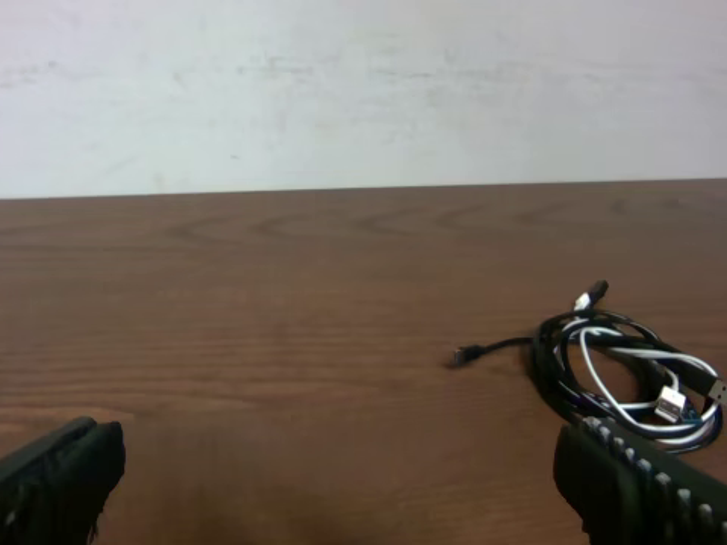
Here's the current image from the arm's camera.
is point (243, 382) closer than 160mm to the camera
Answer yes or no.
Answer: no
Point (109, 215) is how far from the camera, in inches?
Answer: 20.5in
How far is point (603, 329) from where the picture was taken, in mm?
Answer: 376mm
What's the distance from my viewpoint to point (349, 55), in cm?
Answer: 54.8cm
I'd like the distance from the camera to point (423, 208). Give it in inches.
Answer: 23.5in
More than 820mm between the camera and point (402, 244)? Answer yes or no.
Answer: no
